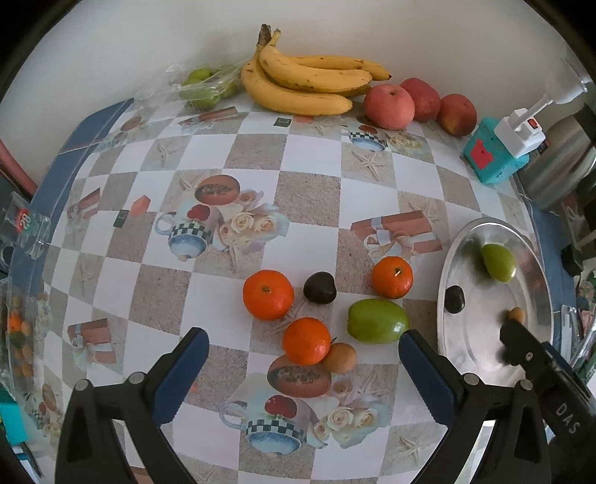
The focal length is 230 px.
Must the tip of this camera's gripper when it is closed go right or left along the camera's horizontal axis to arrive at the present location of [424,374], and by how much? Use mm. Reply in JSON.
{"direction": "right", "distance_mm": 53}

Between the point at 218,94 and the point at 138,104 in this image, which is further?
the point at 138,104

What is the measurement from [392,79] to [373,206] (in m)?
0.295

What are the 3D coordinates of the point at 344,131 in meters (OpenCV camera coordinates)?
(0.057, -0.176, 0.267)

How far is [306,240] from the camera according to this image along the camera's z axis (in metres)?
0.216

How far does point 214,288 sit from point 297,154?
17.6cm

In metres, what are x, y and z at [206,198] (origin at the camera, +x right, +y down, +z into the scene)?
(-0.105, -0.070, 0.229)

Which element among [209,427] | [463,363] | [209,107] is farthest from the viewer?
[209,107]

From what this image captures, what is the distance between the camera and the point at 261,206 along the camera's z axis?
227 millimetres

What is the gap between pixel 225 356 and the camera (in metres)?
0.180

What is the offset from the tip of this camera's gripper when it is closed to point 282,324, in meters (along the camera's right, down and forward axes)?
(-0.016, 0.018, 0.061)

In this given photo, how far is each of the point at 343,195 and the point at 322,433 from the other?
0.234 m

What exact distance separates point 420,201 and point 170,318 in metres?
0.296

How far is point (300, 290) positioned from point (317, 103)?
0.804 ft

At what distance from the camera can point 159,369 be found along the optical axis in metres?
0.069

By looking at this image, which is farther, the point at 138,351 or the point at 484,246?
the point at 484,246

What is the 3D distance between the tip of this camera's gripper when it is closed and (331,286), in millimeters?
64

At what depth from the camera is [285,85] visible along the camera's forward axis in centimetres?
24.8

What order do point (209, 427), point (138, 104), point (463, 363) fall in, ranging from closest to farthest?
1. point (209, 427)
2. point (463, 363)
3. point (138, 104)

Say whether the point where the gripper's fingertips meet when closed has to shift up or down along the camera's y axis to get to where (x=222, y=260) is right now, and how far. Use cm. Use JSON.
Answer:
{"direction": "up", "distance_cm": 3.6}

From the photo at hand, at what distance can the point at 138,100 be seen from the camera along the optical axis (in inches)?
9.76

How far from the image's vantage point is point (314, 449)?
154 millimetres

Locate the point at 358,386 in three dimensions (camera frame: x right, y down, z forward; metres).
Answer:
(0.050, 0.108, 0.175)

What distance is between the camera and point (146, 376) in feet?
0.206

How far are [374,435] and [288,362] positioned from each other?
4.33 inches

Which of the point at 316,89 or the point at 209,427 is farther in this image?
the point at 316,89

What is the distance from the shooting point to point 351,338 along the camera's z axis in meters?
0.189
